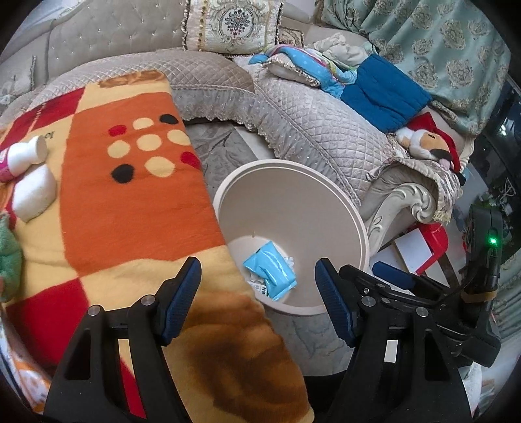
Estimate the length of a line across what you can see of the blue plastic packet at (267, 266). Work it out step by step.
Physical span: about 12.1 cm
Edges: (255, 251), (288, 291)
Span in the image = sqrt((288 - 255)^2 + (291 - 251)^2) = 52 px
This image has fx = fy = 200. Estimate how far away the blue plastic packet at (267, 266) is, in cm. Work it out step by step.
Depth = focal length * physical span / span in the image = 200 * 12.1 / 52 = 46.5 cm
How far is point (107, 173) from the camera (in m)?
0.171
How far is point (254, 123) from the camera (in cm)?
107.0
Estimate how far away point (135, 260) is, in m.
0.130
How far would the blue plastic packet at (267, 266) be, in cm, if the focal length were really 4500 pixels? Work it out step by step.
Depth = focal length * physical span / span in the image = 4500 * 12.1 / 52 = 1047.1 cm
